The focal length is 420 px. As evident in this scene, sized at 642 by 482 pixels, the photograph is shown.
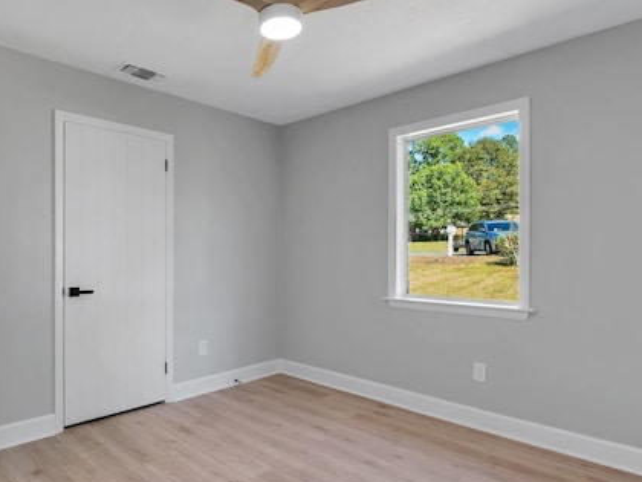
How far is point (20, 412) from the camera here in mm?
2543

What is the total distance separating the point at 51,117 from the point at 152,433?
2357 millimetres

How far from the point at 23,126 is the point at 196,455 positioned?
8.11ft

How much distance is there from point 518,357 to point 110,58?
138 inches

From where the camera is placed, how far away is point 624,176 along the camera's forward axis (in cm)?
281

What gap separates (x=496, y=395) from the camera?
3149mm

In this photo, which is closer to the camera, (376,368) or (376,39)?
(376,39)

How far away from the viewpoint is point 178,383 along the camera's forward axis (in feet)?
11.5

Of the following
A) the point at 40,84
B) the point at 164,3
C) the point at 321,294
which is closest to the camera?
the point at 164,3

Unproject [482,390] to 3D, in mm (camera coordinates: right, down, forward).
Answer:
(1141, 1097, 3209)

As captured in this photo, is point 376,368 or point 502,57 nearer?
point 502,57

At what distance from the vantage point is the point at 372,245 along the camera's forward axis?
3.88 meters

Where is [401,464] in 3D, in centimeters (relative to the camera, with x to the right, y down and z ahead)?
(47, 136, 259)

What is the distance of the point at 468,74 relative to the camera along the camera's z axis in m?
3.40

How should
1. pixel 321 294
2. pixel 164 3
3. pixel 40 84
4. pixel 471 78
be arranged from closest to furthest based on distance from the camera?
pixel 164 3 → pixel 40 84 → pixel 471 78 → pixel 321 294

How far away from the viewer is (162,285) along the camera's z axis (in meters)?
3.46

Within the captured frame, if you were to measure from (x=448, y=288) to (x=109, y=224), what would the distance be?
8.92 ft

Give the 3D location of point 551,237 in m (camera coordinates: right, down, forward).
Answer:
(1.47, -0.01, 3.01)

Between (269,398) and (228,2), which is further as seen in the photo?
(269,398)

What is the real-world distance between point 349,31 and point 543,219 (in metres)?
1.75

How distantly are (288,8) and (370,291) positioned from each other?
98.1 inches

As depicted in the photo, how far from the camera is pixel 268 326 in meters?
4.43

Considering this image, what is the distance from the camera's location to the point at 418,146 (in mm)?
3748
